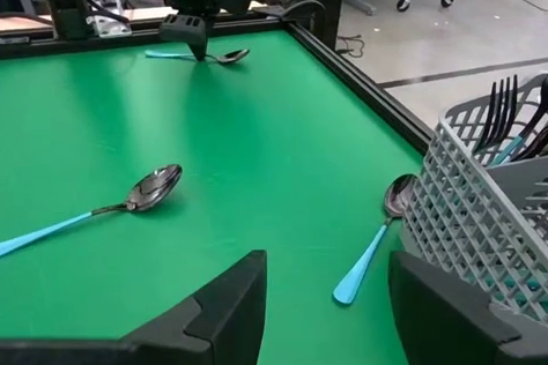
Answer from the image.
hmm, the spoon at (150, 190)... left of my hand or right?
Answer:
left
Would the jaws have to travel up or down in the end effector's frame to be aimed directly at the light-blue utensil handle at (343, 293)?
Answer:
down
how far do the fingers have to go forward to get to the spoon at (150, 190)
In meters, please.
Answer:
0.240
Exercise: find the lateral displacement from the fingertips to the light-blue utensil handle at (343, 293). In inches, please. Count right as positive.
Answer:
1.2
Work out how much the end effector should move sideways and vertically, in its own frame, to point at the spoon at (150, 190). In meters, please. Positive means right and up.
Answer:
(-0.147, -0.062)
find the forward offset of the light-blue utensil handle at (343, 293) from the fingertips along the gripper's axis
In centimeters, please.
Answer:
16.7
